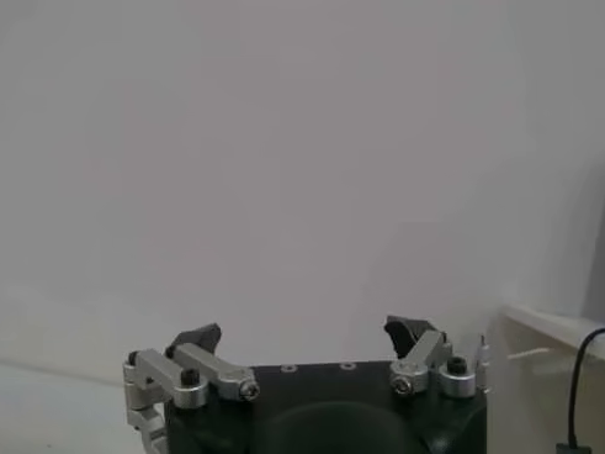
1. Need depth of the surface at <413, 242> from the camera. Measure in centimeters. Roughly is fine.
59 centimeters.
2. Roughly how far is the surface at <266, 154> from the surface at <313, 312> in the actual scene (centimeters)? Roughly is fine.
23 centimeters.
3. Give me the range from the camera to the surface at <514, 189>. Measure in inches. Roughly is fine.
24 inches.
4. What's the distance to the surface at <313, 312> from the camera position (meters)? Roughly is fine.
0.59 meters.
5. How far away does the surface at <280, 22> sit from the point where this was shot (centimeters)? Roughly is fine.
56 centimeters.
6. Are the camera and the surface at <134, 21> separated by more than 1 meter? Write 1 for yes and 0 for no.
0
